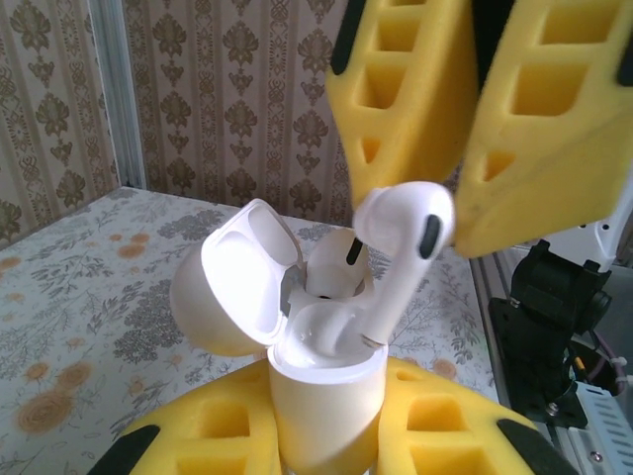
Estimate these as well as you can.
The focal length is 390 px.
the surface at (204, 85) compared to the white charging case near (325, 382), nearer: The white charging case near (325, 382).
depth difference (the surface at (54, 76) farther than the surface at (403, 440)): 58.6 cm.
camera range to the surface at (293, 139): 74.5 cm.
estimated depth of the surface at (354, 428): 6.3 cm.
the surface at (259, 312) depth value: 6.7 cm.
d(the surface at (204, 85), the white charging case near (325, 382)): 78.0 cm.
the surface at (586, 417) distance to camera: 39.8 cm.
